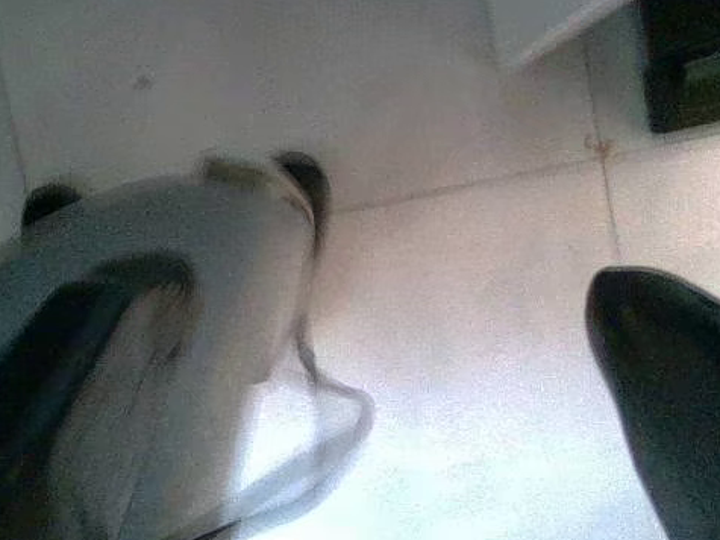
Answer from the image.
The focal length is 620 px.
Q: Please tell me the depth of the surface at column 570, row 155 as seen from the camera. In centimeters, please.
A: 58.4 centimeters
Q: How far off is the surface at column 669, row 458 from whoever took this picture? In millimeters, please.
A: 83 millimeters
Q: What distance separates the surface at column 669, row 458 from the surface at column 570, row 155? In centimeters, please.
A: 54.3 centimeters
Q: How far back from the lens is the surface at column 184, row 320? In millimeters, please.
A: 102 millimeters
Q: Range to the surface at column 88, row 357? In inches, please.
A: 2.7 inches
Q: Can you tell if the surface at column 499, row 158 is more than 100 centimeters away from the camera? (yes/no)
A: no
